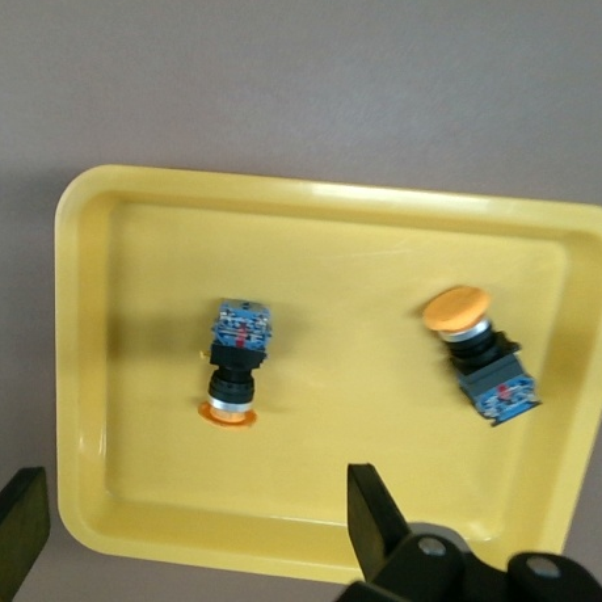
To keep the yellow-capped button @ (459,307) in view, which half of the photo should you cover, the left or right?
Left
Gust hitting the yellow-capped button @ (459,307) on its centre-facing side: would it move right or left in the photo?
Right
